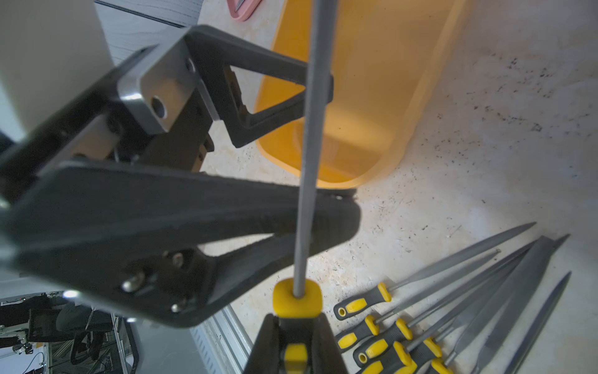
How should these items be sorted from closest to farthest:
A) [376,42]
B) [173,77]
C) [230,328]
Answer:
[173,77] → [376,42] → [230,328]

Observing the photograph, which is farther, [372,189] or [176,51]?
[372,189]

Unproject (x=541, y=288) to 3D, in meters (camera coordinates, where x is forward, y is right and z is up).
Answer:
(0.144, 0.170, -0.060)

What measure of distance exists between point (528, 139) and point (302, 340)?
0.20 metres

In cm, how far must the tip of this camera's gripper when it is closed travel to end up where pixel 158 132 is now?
9.1

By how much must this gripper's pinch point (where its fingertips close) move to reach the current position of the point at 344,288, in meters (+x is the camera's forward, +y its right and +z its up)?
(0.138, 0.055, -0.046)

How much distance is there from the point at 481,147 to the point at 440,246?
0.267 ft

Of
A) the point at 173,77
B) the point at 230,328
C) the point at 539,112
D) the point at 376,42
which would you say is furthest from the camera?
the point at 230,328

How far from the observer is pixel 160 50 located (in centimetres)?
8.4

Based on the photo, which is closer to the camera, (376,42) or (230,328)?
(376,42)

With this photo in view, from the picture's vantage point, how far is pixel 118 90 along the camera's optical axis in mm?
70

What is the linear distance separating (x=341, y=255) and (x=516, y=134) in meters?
0.17

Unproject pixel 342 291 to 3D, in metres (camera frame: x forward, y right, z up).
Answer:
(0.234, 0.053, -0.101)

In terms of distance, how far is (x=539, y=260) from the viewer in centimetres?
14.4

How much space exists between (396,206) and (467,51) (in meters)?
0.13

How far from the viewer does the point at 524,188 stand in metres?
0.15

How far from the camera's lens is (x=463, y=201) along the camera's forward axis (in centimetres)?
17.2

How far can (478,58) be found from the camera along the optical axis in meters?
0.17

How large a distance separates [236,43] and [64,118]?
0.07m

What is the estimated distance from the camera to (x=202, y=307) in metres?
0.07

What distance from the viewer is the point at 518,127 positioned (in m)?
0.15

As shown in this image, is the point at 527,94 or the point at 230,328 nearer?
the point at 527,94

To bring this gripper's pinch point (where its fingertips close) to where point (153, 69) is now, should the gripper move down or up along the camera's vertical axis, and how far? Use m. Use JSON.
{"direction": "up", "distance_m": 0.092}

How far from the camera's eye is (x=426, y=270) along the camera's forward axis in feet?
0.61

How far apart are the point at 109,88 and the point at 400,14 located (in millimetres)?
249

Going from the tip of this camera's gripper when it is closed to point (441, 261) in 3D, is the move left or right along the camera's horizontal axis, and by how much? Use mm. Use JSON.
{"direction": "right", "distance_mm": 125}

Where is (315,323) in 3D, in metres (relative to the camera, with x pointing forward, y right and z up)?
(0.078, 0.008, -0.044)
